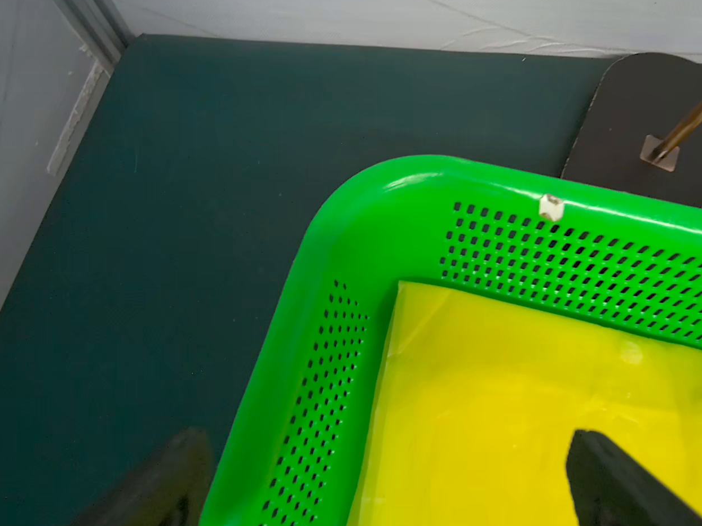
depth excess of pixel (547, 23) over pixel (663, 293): 126 millimetres
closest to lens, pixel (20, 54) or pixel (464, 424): pixel (464, 424)
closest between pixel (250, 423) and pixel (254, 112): pixel (250, 423)
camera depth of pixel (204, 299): 273 millimetres
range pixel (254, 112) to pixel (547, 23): 271 millimetres
